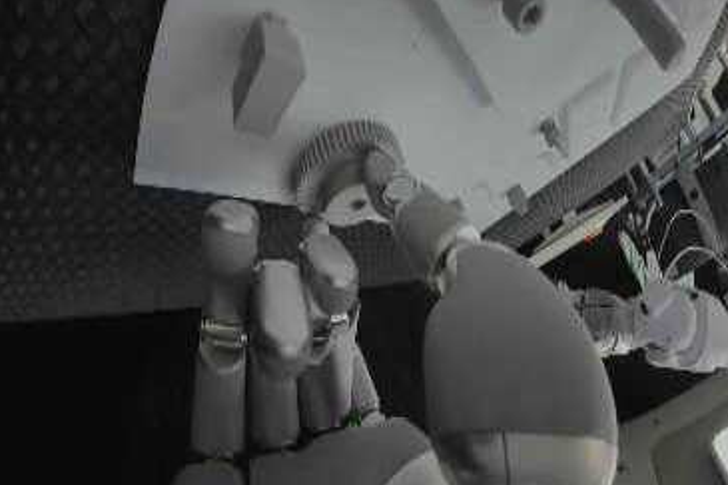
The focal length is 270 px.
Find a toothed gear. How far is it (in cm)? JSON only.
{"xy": [344, 142], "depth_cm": 11.2}
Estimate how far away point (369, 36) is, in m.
0.083
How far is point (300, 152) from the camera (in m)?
0.119
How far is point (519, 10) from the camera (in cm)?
6.1
